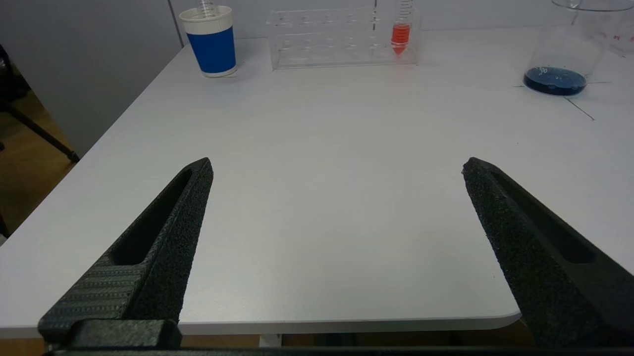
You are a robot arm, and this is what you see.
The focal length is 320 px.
distance camera the spot at [375, 89]
Tell me briefly.
Estimated at 46.2 cm.
does the spot at [319, 37] exceed 26 cm in distance from the camera
(yes/no)
Yes.
Give the 3D distance separating the spot at [375, 89] and the spot at [322, 112]. Answer in a sentence.
That's roughly 9.6 cm.
How much distance separates the camera from the spot at [204, 108]? Answer in a sentence.
Its depth is about 45.1 cm.
What's the front-to-back distance from the spot at [322, 112] to the spot at [96, 132], relative to the camera? Tell me briefly.
Roughly 49.2 cm.
I'd like the distance from the camera to the spot at [575, 58]. Answer in a sentence.
I'd estimate 40.6 cm.
